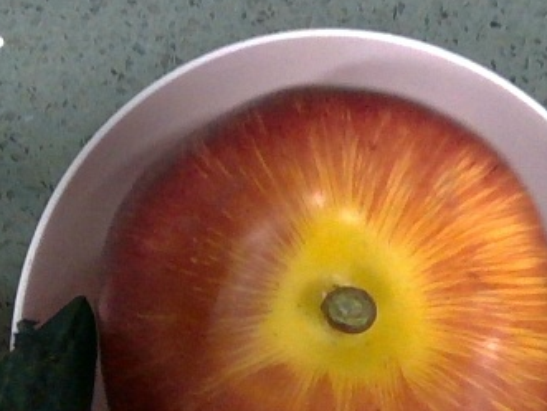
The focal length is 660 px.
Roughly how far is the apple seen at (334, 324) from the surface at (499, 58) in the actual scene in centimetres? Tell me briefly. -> Best guess: 12.5 cm.
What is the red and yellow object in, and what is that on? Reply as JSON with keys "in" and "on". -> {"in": "pale round bowl", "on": "speckled grey-green surface"}
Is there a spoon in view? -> No, there is no spoon in view.
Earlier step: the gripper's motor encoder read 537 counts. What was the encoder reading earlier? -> 537 counts
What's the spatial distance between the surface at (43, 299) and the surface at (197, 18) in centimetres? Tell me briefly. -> Around 9.8 cm.
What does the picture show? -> A red and yellow apple sits in a pale bowl on a speckled grey-green surface, with a dark object at the lower left edge.
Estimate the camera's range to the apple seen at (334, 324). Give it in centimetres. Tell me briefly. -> Estimated at 8.6 cm.
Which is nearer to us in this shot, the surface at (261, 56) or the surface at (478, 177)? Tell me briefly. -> Closer: the surface at (478, 177)
